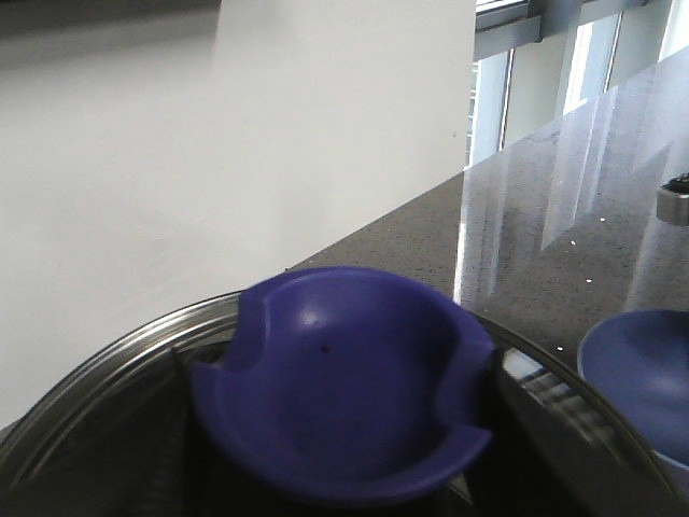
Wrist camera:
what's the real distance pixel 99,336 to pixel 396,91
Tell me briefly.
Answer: Estimated: 404 millimeters.
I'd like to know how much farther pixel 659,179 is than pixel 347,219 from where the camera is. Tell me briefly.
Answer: Something like 121 millimeters.
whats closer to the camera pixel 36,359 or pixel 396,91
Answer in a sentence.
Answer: Pixel 36,359 is nearer the lens.
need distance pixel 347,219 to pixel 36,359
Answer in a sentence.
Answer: I'd say 343 millimeters.
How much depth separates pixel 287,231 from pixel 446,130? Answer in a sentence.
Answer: Depth difference is 154 millimeters.
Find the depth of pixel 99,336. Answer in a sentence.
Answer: It's about 444 millimeters away.
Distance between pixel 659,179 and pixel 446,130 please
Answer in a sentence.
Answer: The distance is about 311 millimeters.
